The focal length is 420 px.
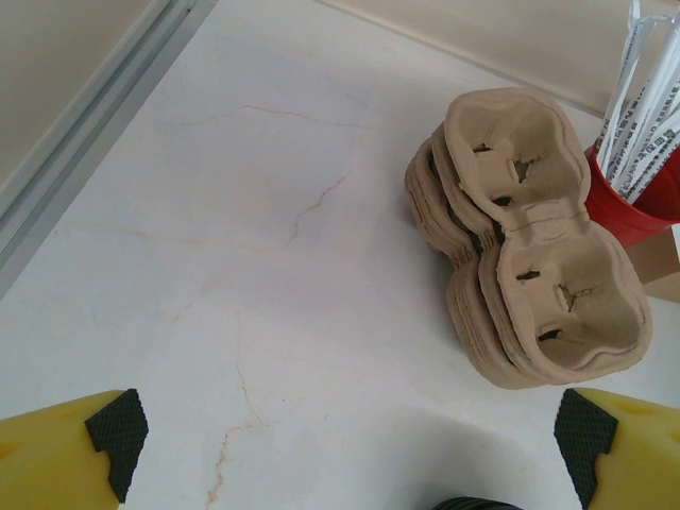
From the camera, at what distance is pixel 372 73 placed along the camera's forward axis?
46.8 centimetres

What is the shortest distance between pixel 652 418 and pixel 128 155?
15.92 inches

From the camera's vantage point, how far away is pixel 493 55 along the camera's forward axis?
0.517 metres

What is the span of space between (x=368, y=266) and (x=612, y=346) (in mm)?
192

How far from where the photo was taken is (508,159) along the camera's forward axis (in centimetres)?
34.9

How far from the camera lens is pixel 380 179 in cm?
41.4

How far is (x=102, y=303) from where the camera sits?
0.320 metres

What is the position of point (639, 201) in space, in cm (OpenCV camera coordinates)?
(27.3, -4.8, 37.8)

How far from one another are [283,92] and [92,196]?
0.681ft

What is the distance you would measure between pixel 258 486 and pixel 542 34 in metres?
0.540

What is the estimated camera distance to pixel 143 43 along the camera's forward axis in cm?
45.0

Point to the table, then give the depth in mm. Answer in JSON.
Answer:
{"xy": [267, 213], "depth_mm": 376}

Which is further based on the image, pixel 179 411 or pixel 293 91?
pixel 293 91

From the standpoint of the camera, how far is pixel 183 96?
408mm

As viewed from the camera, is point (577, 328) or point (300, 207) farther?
point (300, 207)

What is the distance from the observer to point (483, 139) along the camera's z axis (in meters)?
0.342

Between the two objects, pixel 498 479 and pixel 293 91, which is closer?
pixel 498 479

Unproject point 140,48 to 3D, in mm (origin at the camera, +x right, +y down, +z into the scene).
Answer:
(-216, -222, 446)
